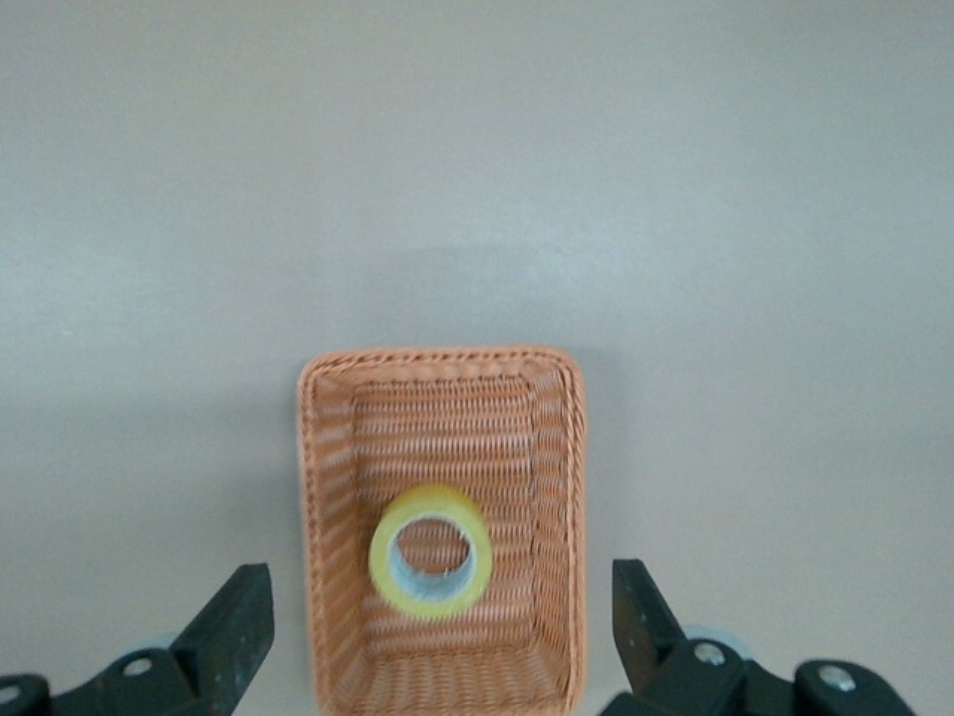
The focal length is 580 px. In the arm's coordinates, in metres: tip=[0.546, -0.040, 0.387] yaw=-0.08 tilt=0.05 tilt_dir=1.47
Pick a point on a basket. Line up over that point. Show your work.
Basket: at (336, 492)
Where the gripper would land: (465, 399)
Error right in the picture ≈ -0.115 m
Error up in the picture ≈ -0.079 m
Picture right, in the arm's axes = (cos(yaw), sin(yaw)) = (cos(-0.08), sin(-0.08)) = (0.997, -0.080)
Picture up, in the arm's axes = (-sin(yaw), cos(yaw)) = (0.080, 0.997)
Move = error right × picture right + error up × picture up = -0.115 × (0.997, -0.080) + (-0.079) × (0.080, 0.997) = (-0.121, -0.070) m
Goal = tip + move = (0.546, -0.040) + (-0.121, -0.070) = (0.425, -0.110) m
Length of the move = √((-0.121)² + (-0.070)²) = 0.140 m
Lined up before moving (within 0.02 m)? 0.140 ≥ 0.02, so no
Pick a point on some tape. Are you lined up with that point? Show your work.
Tape: at (433, 549)
Where the gripper would land: (465, 399)
Error right in the picture ≈ -0.033 m
Error up in the picture ≈ -0.143 m
Picture right, in the arm's axes = (cos(yaw), sin(yaw)) = (cos(-0.08), sin(-0.08)) = (0.997, -0.080)
Picture up, in the arm's axes = (-sin(yaw), cos(yaw)) = (0.080, 0.997)
Move = error right × picture right + error up × picture up = -0.033 × (0.997, -0.080) + (-0.143) × (0.080, 0.997) = (-0.044, -0.140) m
Goal = tip + move = (0.546, -0.040) + (-0.044, -0.140) = (0.502, -0.180) m
Length of the move = √((-0.044)² + (-0.140)²) = 0.147 m
Lined up (within 0.02 m)? 0.147 ≥ 0.02, so no
